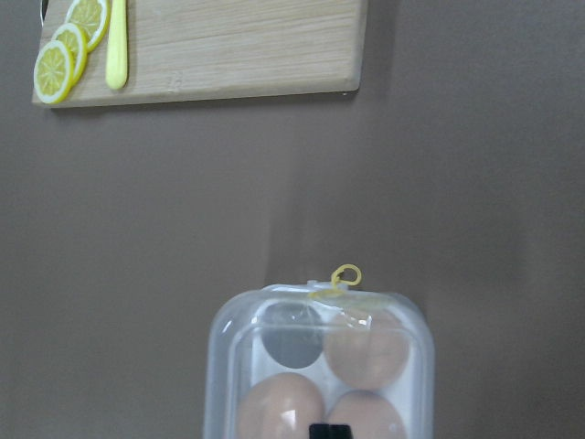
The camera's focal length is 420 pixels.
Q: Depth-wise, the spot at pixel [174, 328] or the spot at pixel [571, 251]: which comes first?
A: The spot at pixel [571, 251].
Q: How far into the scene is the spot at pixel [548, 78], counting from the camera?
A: 8.8 in.
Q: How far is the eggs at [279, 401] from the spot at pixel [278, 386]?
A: 0.3 in.
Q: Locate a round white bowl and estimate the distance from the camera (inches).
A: Not found.
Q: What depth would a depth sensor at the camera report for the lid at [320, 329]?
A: 8.9 in.
